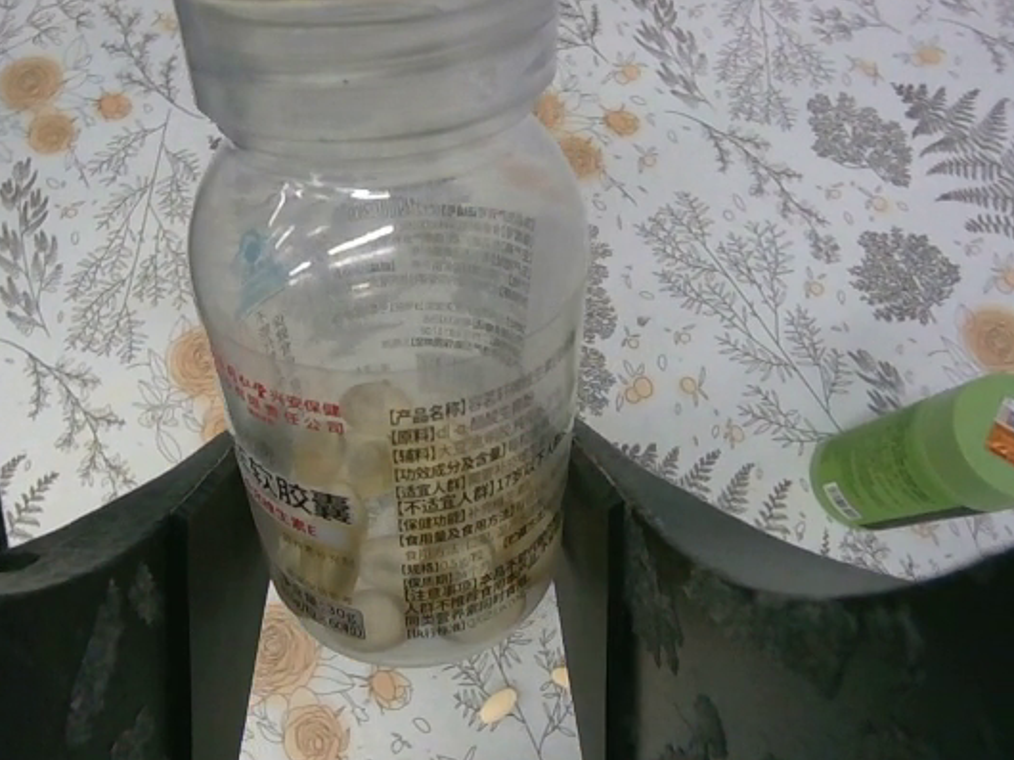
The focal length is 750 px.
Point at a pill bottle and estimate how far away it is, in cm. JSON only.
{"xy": [940, 458], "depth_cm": 28.5}
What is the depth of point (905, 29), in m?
0.479
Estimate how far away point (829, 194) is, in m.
0.435
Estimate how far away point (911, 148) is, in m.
0.447
